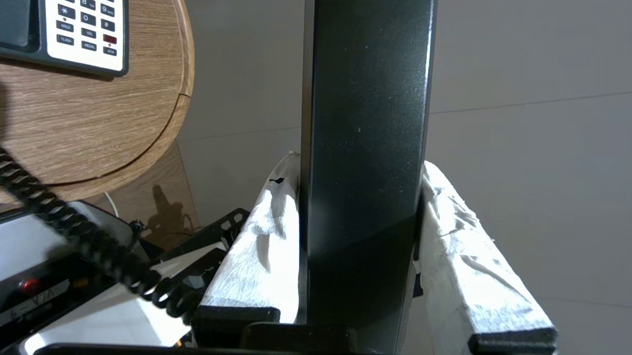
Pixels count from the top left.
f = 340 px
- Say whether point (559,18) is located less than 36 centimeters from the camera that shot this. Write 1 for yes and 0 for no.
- 0
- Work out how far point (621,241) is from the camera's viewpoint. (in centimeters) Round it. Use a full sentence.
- In this image, the depth of point (621,241) is roughly 76 centimeters.
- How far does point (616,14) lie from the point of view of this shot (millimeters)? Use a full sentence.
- From the lens, point (616,14) is about 654 millimeters away.
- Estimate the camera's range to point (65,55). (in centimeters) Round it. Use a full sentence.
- From where the picture was taken, point (65,55) is about 35 centimeters away.
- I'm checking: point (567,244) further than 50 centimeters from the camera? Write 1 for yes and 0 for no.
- 1
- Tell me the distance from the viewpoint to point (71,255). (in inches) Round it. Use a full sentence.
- Point (71,255) lies at roughly 28 inches from the camera.
